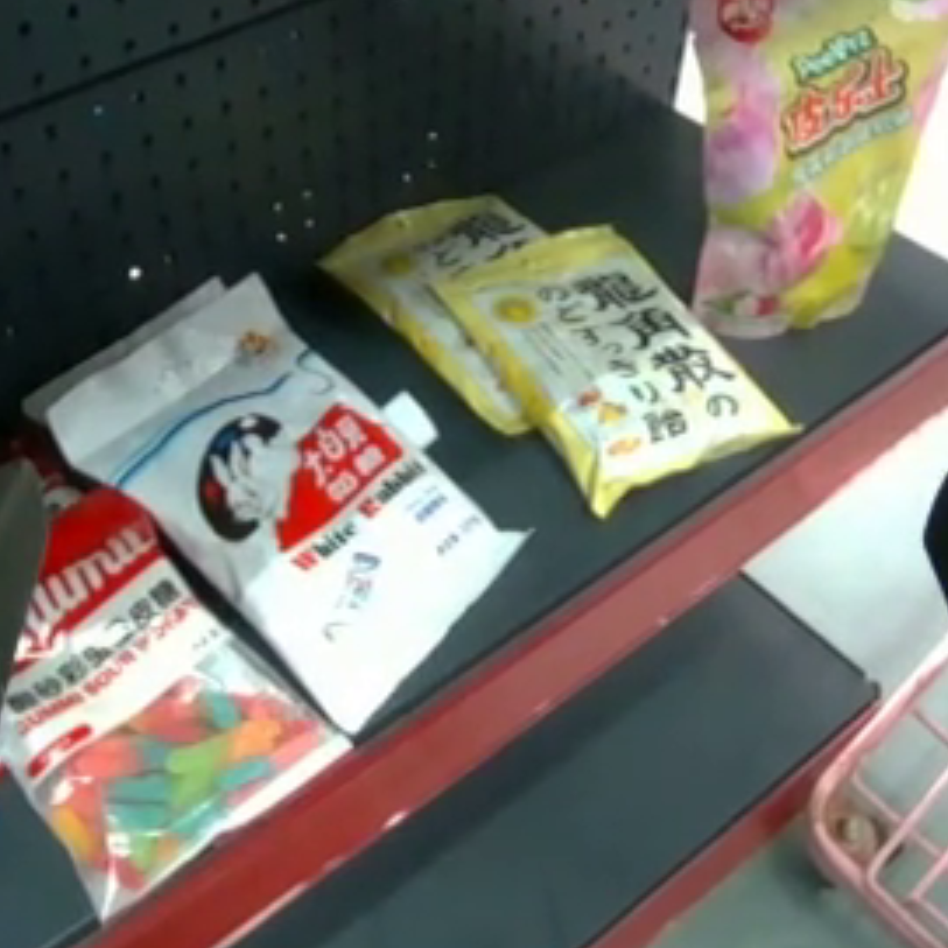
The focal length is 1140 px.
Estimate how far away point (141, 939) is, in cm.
46.5
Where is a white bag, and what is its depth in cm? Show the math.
Position in the image: (218, 421)
Endpoints: (137, 350), (438, 638)
Apparent size = sqrt((438 - 137)^2 + (638 - 350)^2) = 417 px
True size: about 20.8 cm
Distance from the camera = focal length * true size / apparent size = 1140 * 20.8 / 417 = 56.9 cm
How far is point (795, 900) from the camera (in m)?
0.968
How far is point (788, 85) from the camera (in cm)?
57.7
